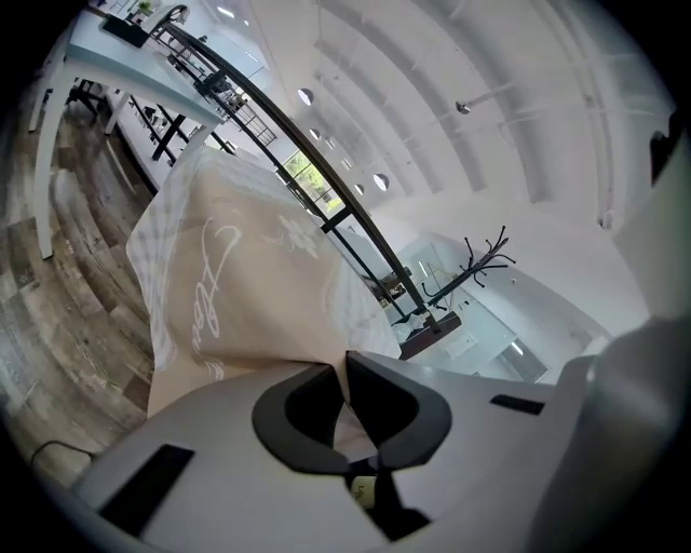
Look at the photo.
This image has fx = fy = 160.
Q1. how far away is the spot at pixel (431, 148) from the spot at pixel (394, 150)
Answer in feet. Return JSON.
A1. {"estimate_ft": 3.6}

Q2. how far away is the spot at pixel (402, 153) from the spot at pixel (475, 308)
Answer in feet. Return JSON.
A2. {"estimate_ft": 13.7}

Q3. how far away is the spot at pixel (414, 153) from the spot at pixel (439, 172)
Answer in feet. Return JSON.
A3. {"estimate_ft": 2.6}

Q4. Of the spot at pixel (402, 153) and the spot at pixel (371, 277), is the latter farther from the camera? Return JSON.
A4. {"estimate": false}

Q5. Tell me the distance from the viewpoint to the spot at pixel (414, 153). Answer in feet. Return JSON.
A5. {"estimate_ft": 10.8}

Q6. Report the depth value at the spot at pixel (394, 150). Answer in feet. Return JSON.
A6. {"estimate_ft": 11.8}

